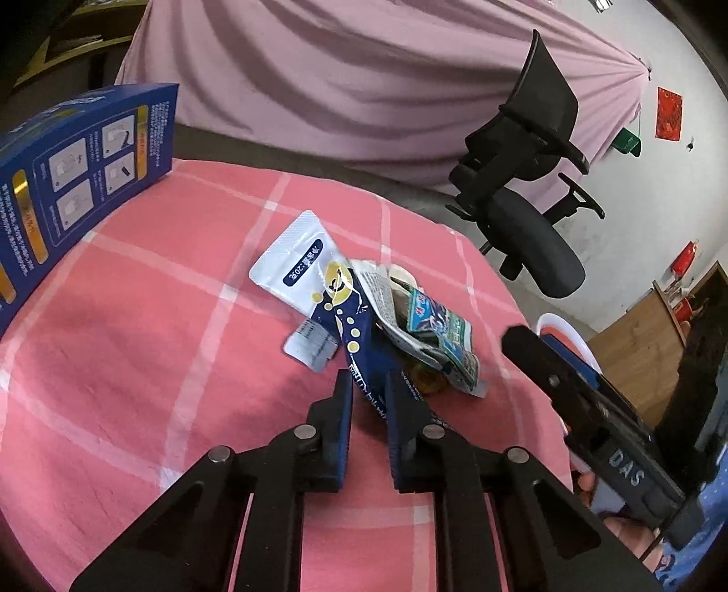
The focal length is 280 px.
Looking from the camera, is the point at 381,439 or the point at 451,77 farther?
the point at 451,77

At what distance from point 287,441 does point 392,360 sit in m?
0.072

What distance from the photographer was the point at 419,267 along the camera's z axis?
256 mm

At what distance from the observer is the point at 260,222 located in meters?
0.191

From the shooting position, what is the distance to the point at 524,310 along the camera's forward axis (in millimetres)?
1427

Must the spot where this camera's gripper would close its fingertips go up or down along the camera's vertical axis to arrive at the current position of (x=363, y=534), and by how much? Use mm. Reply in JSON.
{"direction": "down", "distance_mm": 64}

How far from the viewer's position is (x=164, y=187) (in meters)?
0.161

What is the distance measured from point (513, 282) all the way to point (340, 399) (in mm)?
1735

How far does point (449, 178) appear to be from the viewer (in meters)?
0.669

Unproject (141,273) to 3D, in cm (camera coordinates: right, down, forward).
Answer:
(-12.4, -1.9, 11.7)

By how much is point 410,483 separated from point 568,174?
4.393 feet

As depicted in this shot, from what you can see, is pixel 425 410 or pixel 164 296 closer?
pixel 425 410

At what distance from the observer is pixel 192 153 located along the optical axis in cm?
83.8

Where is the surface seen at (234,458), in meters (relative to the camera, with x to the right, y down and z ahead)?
(-0.037, 0.043, 0.064)

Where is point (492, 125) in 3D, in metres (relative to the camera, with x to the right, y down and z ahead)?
(0.309, -0.443, 0.524)

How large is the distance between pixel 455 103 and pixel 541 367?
0.971 metres

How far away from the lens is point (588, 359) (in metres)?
0.408

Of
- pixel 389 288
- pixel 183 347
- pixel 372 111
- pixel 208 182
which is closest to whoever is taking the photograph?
pixel 183 347

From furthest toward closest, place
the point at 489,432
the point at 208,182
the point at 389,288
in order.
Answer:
1. the point at 208,182
2. the point at 489,432
3. the point at 389,288

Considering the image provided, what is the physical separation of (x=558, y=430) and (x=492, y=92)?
100.6 centimetres

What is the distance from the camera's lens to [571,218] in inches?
45.12

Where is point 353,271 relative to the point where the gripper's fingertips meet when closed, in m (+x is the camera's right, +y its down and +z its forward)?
(-0.006, -0.052, 0.001)

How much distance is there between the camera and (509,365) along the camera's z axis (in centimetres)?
22.5

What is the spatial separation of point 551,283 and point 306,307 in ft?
1.783

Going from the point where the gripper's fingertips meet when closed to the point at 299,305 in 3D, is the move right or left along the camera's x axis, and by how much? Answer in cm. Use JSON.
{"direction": "left", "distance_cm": 3.1}

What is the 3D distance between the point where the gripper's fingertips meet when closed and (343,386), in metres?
0.028

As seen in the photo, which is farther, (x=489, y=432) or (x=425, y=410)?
(x=489, y=432)
